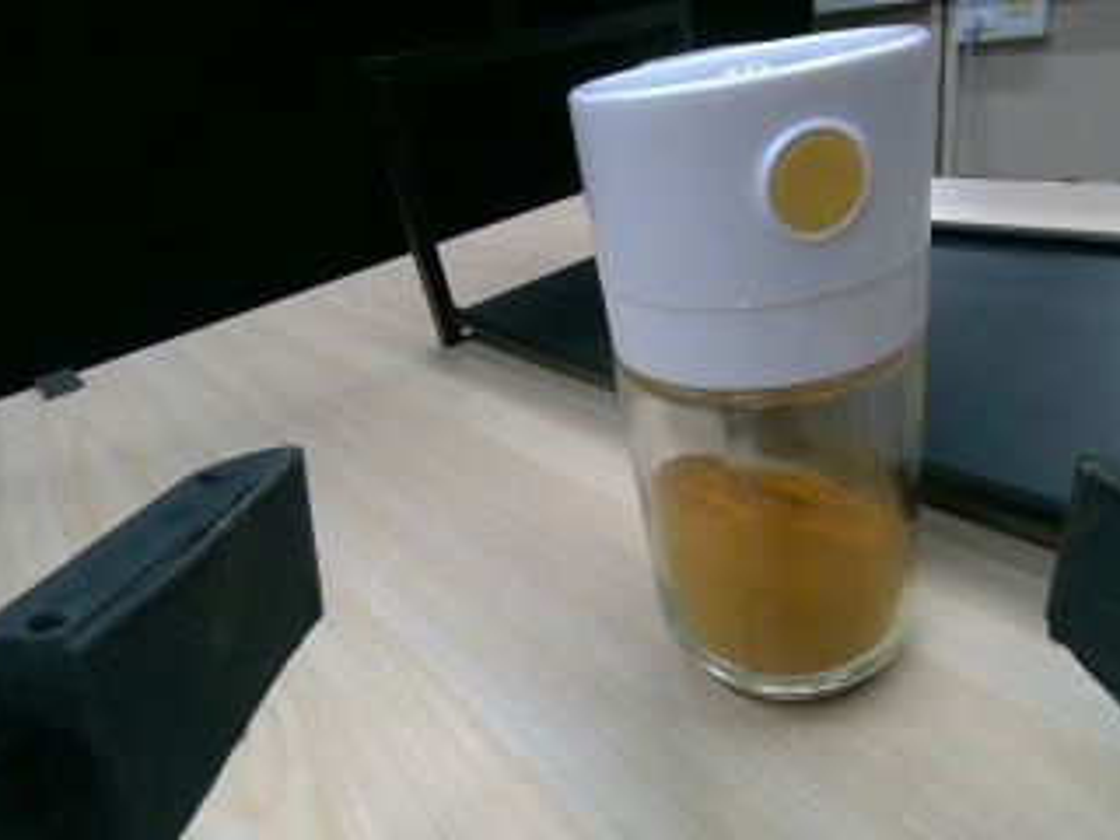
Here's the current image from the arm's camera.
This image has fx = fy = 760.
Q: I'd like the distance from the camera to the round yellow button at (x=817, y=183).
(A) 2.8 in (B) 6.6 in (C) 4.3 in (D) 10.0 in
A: (C)
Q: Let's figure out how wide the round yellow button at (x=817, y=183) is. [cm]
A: 1.4 cm
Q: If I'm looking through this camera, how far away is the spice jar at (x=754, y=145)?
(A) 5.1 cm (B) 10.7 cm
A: (B)
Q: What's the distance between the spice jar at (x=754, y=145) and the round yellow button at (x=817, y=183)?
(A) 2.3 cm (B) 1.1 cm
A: (B)
